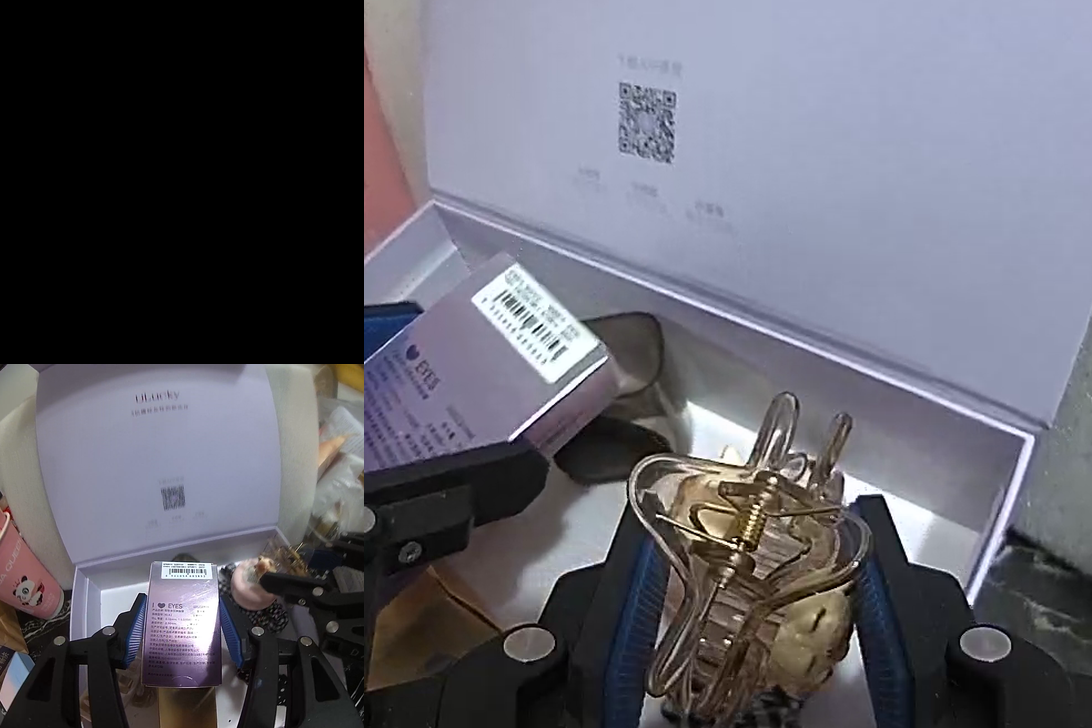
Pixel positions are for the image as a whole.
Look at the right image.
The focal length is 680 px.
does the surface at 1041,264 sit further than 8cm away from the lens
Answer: yes
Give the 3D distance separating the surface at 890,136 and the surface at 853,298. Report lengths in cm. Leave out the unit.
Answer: 3.8
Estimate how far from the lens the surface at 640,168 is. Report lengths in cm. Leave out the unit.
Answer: 17.0
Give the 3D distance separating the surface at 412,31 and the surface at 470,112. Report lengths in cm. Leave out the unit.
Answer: 5.6
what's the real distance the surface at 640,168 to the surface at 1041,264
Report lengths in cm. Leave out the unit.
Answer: 10.2
